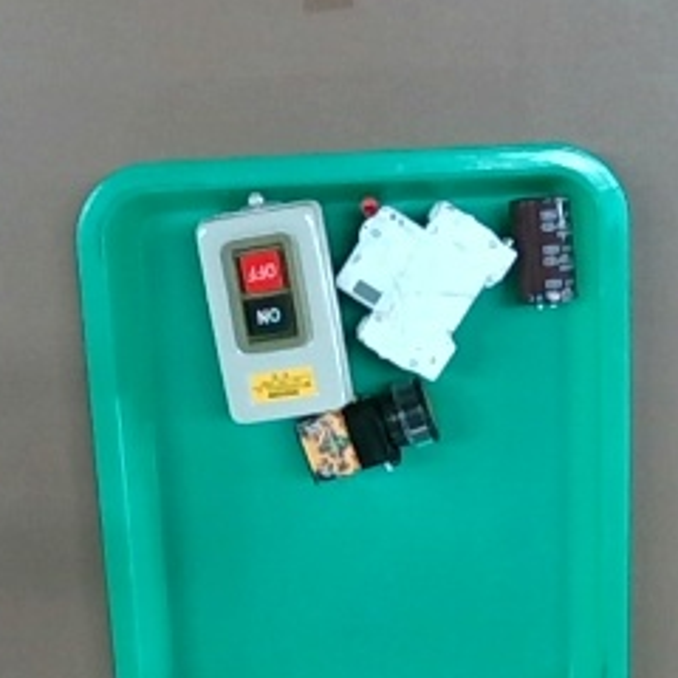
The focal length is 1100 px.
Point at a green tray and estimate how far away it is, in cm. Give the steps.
Position in the image: (379, 634)
Opposite edges: (100, 485), (628, 463)
Size in the image = sqrt((628 - 100)^2 + (485 - 463)^2) = 528 px
Real size: about 26.1 cm
Depth = focal length * real size / size in the image = 1100 * 26.1 / 528 = 54.4 cm
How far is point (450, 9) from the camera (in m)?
0.52
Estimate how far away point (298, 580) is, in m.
0.58
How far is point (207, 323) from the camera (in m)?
0.55
